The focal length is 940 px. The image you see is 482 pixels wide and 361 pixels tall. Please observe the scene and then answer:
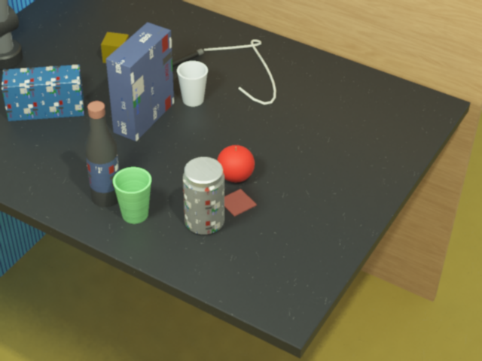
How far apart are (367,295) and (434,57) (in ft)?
2.648

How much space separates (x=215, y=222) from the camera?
1.785 meters

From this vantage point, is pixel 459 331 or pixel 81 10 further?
pixel 459 331

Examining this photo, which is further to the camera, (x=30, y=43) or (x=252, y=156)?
(x=30, y=43)

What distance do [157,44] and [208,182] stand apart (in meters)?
0.376

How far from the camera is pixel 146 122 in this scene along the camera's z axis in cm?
201.1

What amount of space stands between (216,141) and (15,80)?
1.456 ft

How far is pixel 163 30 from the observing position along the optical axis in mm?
1959

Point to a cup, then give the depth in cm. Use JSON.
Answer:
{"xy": [133, 193], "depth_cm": 175.5}

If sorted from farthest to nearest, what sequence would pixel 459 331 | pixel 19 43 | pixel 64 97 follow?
pixel 459 331 > pixel 19 43 > pixel 64 97

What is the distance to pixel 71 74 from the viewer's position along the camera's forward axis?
201.2cm

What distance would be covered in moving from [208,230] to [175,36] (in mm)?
667

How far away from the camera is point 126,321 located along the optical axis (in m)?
2.611

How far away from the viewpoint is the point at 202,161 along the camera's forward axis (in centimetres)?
175.0

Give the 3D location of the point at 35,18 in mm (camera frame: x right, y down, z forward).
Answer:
(-507, -401, 2329)

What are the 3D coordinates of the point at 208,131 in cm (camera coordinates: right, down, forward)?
(-6.9, -10.4, 202.6)

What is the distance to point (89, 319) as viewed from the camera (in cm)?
261.4

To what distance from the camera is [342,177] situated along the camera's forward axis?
1.929m

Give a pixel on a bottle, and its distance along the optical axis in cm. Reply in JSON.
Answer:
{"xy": [101, 158], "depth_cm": 176.7}
